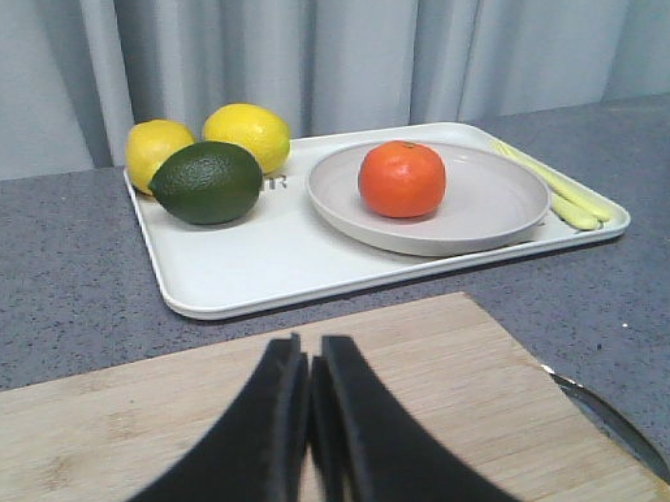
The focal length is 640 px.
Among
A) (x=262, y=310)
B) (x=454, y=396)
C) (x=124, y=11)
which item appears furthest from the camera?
(x=124, y=11)

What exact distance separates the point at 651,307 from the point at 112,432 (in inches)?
13.54

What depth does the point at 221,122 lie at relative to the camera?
1.838 ft

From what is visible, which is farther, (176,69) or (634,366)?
(176,69)

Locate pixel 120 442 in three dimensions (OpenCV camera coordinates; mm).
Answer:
(-99, 88, 295)

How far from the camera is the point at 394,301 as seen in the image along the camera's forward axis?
42.8 cm

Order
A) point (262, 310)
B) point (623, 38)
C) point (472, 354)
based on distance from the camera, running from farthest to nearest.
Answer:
point (623, 38), point (262, 310), point (472, 354)

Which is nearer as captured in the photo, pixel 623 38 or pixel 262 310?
pixel 262 310

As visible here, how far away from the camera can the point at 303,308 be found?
416 millimetres

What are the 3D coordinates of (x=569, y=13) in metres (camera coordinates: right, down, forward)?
(0.282, -0.286, 0.777)

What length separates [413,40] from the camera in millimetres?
698

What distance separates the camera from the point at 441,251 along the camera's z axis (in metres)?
0.459

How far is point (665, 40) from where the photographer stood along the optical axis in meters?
0.861

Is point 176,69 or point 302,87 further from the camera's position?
point 302,87

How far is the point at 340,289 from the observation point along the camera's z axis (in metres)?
0.422

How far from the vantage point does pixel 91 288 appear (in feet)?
1.405

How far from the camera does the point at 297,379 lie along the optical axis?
0.348 ft

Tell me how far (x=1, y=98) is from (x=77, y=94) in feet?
0.217

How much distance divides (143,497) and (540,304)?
15.68 inches

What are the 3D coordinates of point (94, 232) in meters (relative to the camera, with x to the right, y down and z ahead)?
(-0.189, -0.015, 0.495)

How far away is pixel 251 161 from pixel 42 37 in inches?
8.81

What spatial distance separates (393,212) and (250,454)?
432 millimetres

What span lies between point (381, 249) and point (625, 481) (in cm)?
23.8
